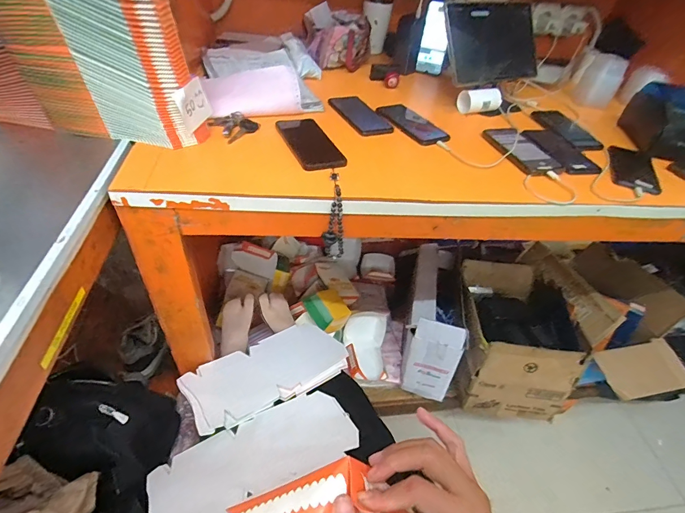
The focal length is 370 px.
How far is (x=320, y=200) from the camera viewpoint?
1.812 ft

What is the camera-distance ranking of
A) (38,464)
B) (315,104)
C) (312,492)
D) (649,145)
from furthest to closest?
(649,145), (315,104), (38,464), (312,492)

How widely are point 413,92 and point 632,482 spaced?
1.323m

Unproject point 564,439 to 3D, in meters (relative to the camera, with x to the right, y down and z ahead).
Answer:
(0.702, 0.579, 1.179)

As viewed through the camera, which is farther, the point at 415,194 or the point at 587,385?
the point at 587,385

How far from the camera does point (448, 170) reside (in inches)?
27.60

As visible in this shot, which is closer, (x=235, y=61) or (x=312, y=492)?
(x=312, y=492)

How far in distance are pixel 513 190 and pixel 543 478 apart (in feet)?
3.171

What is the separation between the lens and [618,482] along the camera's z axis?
3.637 ft

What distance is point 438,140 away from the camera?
0.727 m

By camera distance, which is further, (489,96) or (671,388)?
(671,388)

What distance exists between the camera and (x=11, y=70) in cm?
54.9

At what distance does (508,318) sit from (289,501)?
38.46 inches

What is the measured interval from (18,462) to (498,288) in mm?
1225

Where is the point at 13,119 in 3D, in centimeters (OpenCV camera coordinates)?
(-54.1, -22.5, 61.2)

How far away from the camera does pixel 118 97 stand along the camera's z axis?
544 mm

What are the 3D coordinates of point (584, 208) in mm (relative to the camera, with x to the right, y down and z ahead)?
(402, -79, 620)

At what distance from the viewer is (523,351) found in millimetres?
900

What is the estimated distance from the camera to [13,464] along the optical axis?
0.568 metres

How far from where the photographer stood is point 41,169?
0.553 meters

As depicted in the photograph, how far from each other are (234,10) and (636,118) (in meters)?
1.074

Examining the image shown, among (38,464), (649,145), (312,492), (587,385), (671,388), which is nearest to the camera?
(312,492)

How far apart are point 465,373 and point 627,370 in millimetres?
446
